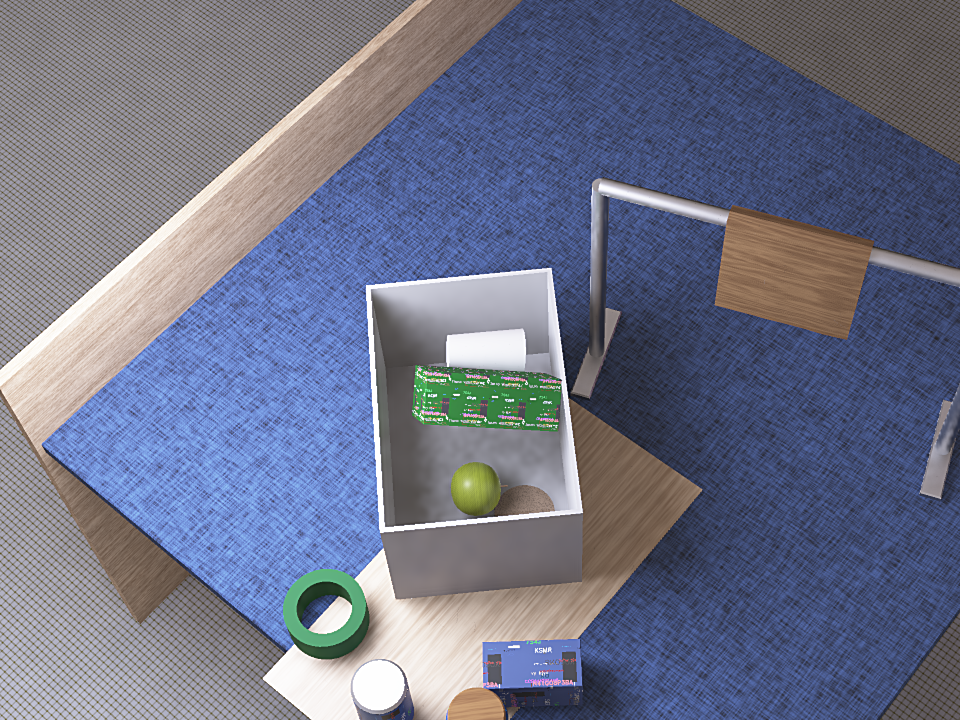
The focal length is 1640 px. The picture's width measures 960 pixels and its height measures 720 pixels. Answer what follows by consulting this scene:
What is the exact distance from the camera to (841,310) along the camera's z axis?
6.967 ft

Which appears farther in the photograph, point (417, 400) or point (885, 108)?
point (885, 108)

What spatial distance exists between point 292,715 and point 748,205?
1.204 metres

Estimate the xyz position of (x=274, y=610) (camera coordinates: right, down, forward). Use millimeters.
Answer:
(-286, 349, 2279)

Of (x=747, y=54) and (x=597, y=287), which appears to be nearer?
(x=597, y=287)

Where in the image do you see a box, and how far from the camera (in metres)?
(486, 398), 2.172 metres

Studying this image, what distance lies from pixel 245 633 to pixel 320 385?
73.5cm

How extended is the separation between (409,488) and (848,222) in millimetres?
817

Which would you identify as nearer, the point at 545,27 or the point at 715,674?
the point at 715,674

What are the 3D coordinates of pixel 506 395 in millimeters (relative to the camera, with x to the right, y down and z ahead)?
(35, 47, 2177)

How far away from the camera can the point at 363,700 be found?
82.25 inches

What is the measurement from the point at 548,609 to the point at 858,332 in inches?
25.44

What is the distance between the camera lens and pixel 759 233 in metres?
2.051

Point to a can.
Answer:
[381,691]

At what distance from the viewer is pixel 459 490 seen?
2.284 meters

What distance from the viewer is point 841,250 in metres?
2.023

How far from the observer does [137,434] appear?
2.434m

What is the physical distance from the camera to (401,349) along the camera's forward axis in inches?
95.47

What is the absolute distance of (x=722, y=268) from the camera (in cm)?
213.8
